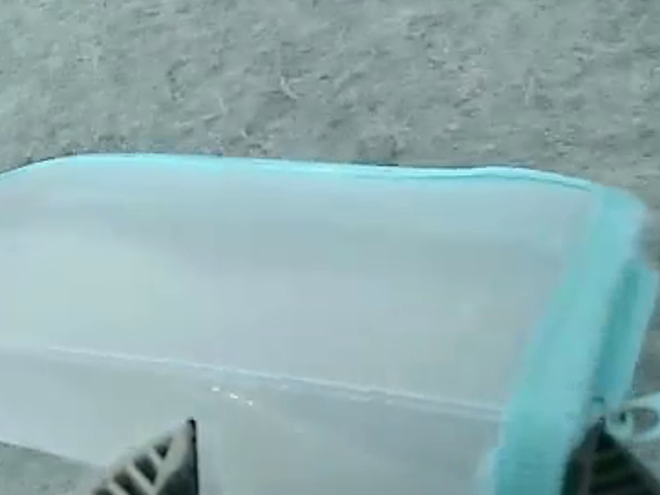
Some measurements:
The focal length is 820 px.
Operator: How far into the scene is pixel x=280, y=53, counting from the camera? Give it in centimetres. Format: JSON
Robot: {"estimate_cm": 28.3}
Operator: How far is pixel x=289, y=72 to pixel x=161, y=470? Give it in centimetres. Format: JSON
Robot: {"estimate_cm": 19.0}
Operator: Camera distance of pixel x=388, y=450? Give it in centimetres. Format: JSON
Robot: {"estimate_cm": 19.0}
Operator: Report the depth difference of pixel x=289, y=72 with respect to pixel x=161, y=470. Give it in centimetres. Format: JSON
Robot: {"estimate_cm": 16.8}
Operator: What is the depth value of pixel x=233, y=59? Give it in centimetres. Format: JSON
Robot: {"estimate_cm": 28.6}
Operator: Could you estimate how far pixel x=92, y=105 is from the camera? Give it in centimetres. Format: JSON
Robot: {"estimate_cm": 28.9}
